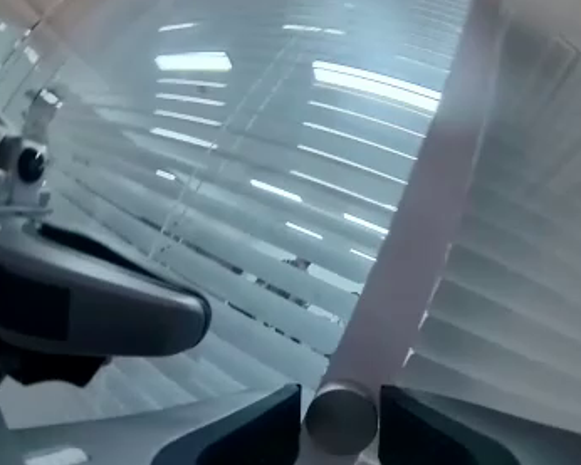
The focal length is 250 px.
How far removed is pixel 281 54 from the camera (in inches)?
10.05

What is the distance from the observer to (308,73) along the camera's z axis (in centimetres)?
23.4

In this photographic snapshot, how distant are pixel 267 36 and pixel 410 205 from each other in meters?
0.289

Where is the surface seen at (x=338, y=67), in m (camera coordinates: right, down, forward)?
(0.041, -0.163, 0.227)

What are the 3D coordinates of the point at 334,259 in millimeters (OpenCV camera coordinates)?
(29, 18, 166)

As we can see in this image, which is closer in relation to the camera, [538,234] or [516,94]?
[538,234]

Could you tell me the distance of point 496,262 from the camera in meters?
0.132

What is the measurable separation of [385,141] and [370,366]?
0.162 metres

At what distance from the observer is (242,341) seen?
163 mm

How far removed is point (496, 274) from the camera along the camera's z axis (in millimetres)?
130

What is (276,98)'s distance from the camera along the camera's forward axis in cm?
23.1

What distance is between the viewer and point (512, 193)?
14.3 centimetres

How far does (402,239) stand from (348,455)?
0.343 ft

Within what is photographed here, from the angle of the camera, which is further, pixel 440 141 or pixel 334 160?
pixel 334 160

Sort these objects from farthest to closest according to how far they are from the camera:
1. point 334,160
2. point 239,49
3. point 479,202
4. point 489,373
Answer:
point 239,49, point 334,160, point 479,202, point 489,373

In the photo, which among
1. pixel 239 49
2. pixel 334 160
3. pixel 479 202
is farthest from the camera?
pixel 239 49

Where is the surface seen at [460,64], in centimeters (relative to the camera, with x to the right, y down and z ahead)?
(10.8, -11.7, 13.2)

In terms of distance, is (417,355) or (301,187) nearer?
(417,355)

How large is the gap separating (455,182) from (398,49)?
0.633ft

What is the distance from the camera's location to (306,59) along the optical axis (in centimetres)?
24.2

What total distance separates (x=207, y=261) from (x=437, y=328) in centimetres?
16.7

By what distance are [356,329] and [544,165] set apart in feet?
0.669

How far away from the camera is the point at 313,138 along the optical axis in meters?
0.204
